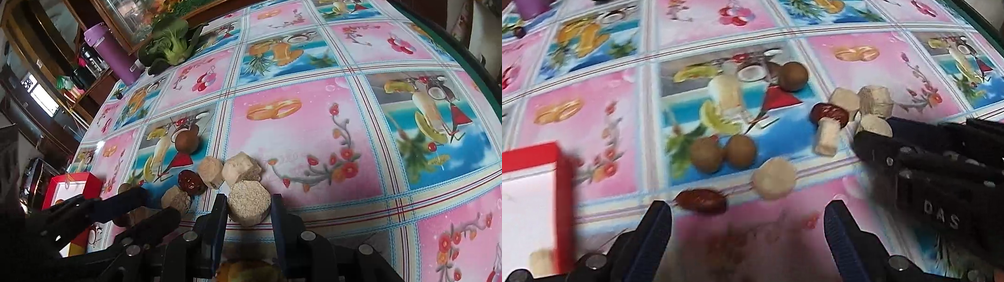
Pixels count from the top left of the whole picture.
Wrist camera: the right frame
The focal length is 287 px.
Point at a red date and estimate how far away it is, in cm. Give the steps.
Location: (702, 201)
Edges: (674, 200), (727, 203)
Apparent size = √((727 − 674)² + (203 − 200)²) = 53 px
Actual size ≈ 3.2 cm
Depth = focal length × actual size ÷ apparent size = 287 × 3.2 ÷ 53 = 17.3 cm
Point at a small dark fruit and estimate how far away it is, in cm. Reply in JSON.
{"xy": [519, 31], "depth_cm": 30.0}
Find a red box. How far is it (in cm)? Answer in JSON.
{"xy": [563, 180], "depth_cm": 16.1}
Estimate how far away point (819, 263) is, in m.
0.15
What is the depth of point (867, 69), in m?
0.25
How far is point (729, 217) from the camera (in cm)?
16.9
